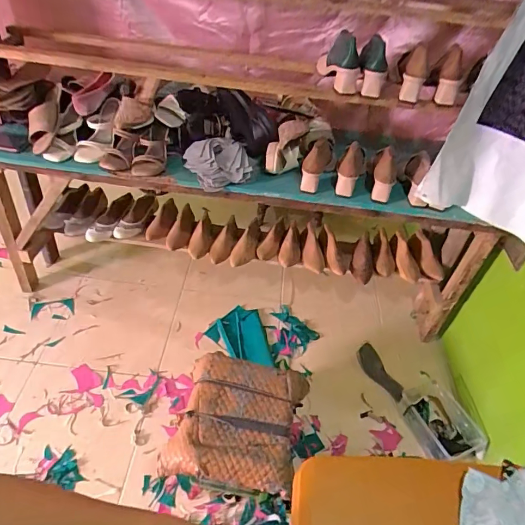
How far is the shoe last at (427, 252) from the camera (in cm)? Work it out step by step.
Edge pixels: (416, 231), (440, 282)
Real span parallel to the image plane: about 21.5 cm
Span in pixels = sqrt((440 - 416)^2 + (282 - 231)^2) = 56 px
Focal length: about 420 px
Depth = focal length * real span / span in pixels = 420 * 21.5 / 56 = 161.2 cm
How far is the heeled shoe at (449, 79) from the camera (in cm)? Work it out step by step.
Edge pixels: (458, 44), (443, 106)
Real span parallel to the image plane: about 17.2 cm
Span in pixels = sqrt((458 - 443)^2 + (106 - 44)^2) = 64 px
Depth = focal length * real span / span in pixels = 420 * 17.2 / 64 = 112.9 cm
